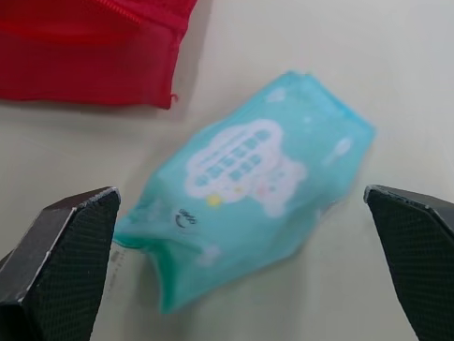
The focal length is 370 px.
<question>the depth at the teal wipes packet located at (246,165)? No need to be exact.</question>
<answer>Its depth is about 12 cm.</answer>
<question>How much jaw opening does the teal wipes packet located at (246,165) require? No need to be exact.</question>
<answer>5 cm, roughly.</answer>
